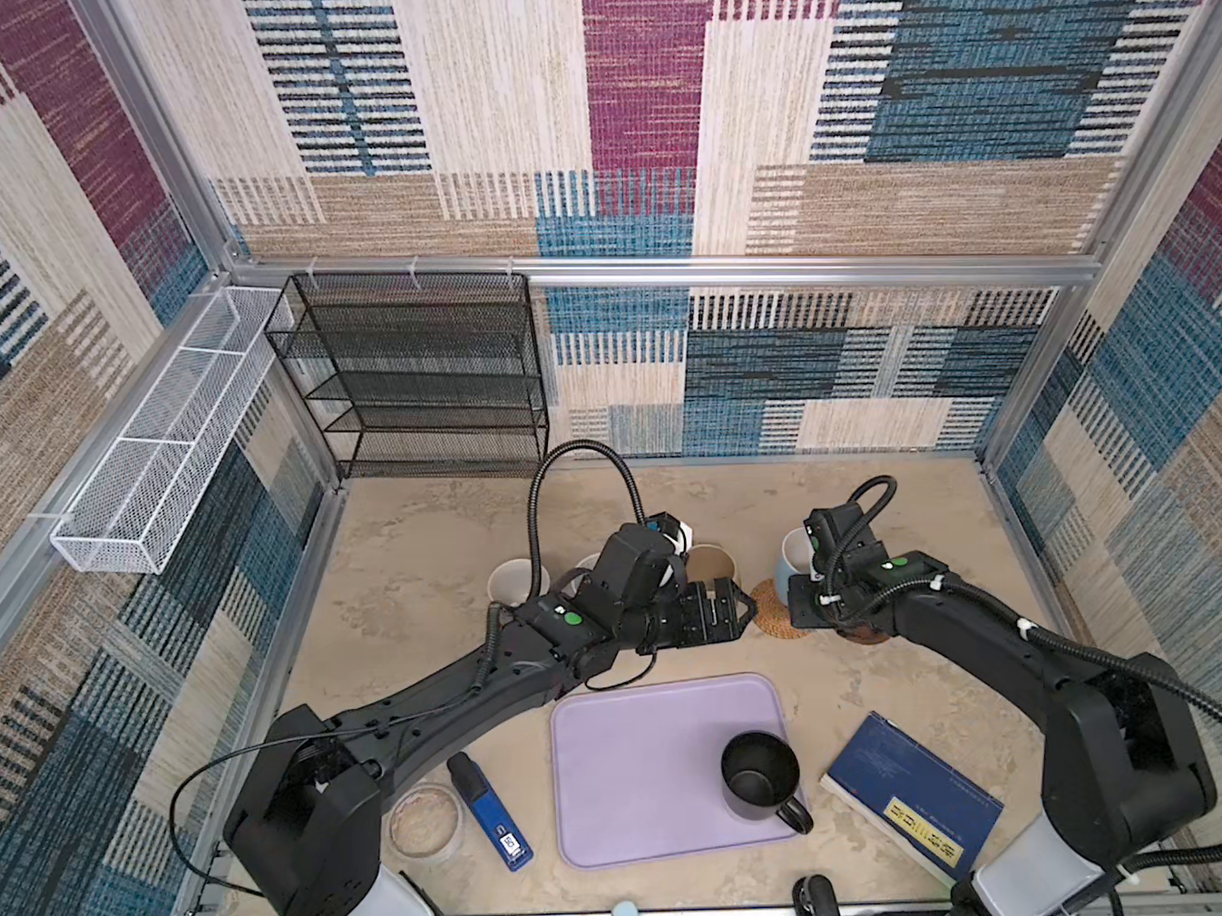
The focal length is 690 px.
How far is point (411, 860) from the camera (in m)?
0.810
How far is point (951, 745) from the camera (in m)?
0.898
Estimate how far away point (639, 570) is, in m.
0.627
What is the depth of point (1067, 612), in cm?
106.5
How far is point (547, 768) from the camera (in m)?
0.875
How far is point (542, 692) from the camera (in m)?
0.563
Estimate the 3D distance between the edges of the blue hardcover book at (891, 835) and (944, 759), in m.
0.126
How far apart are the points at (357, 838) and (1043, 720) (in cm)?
47.0
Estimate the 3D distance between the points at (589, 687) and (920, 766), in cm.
47.1
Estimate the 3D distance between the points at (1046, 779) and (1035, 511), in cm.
77.0
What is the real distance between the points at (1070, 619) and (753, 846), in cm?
62.8
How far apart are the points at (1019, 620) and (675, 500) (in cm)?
70.1
